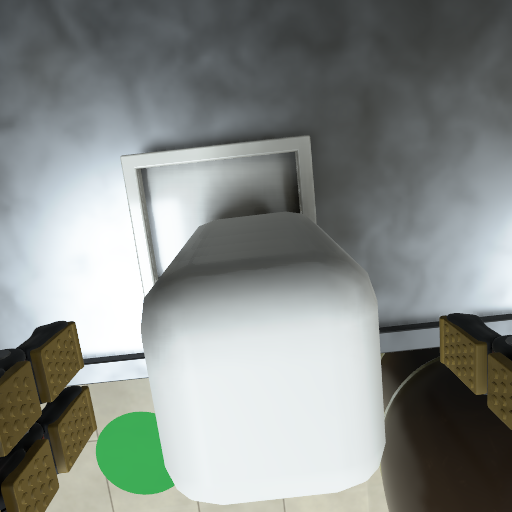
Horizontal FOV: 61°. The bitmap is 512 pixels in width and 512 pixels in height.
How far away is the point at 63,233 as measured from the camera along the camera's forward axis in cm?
45.4

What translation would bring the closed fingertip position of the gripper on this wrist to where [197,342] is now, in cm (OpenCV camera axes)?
(-2.8, 0.0, 2.6)

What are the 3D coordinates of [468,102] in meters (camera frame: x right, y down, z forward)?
(0.210, -0.152, 0.432)

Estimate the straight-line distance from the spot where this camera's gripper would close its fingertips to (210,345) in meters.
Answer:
0.035

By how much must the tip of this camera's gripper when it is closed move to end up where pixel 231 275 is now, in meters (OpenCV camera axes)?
(-0.014, -0.029, 0.035)

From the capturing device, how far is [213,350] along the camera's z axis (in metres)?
0.192

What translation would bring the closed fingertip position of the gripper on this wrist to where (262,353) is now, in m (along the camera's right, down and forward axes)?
(0.000, 0.005, 0.028)

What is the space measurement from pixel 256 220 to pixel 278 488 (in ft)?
0.617

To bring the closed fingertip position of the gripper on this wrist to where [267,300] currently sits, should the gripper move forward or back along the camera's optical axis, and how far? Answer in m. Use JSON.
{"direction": "forward", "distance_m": 0.027}

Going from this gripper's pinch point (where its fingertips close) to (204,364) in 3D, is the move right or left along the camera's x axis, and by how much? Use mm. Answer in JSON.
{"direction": "left", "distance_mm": 25}

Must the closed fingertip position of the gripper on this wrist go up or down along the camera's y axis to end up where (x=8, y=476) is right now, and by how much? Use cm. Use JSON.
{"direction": "down", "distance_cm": 2.2}

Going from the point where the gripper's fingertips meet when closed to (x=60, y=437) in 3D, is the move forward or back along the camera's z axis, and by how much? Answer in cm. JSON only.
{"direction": "back", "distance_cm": 2.3}

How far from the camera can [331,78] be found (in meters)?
0.425

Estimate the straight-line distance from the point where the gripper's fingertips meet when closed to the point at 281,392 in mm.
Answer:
41

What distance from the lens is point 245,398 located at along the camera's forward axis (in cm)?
19.7

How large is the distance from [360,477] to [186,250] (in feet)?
0.502

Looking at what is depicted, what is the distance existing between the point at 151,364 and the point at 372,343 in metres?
0.104

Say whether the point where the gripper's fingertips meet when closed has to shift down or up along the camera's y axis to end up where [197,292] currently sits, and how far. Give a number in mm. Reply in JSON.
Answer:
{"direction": "up", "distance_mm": 21}

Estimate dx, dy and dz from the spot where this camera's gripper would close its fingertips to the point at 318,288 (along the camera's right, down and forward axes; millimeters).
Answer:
(25, -23, 28)

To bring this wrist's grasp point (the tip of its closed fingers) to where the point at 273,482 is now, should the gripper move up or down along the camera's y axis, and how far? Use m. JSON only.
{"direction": "down", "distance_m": 0.070}
